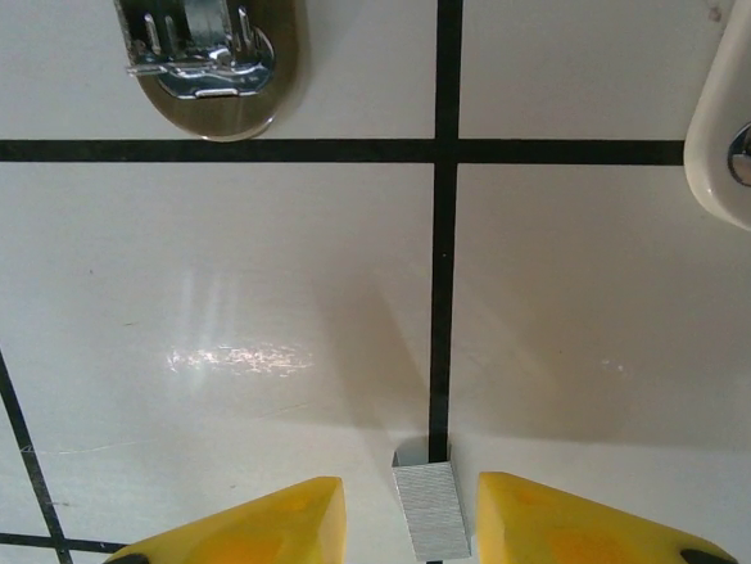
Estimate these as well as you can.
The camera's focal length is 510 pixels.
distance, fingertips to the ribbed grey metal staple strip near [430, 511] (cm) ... 2.5
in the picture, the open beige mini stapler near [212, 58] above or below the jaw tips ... above
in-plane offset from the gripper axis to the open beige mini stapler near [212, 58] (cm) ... left by 2.9, up by 7.3
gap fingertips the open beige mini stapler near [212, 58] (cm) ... 8.0
